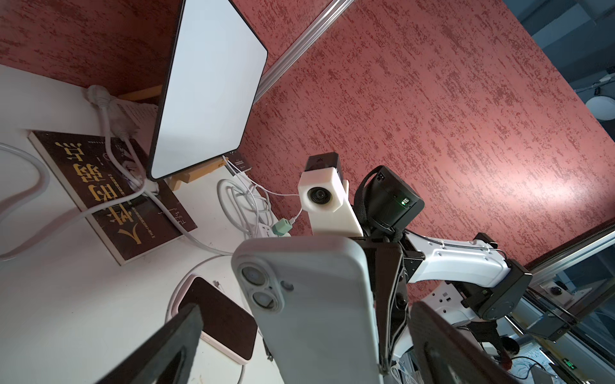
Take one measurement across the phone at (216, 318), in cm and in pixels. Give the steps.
Actual span ≈ 15.6 cm
Edges: (179, 290), (253, 347)
Apparent span = √((253 − 179)² + (347 − 290)²) = 93 px
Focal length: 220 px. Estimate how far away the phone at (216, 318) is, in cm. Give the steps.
Depth = focal length × actual span / apparent span = 220 × 15.6 / 93 = 36.9 cm
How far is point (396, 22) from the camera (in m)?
0.690
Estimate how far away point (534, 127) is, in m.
0.648
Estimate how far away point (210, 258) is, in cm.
42.6
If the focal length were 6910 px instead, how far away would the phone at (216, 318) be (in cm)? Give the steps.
Depth = focal length × actual span / apparent span = 6910 × 15.6 / 93 = 1159.1 cm
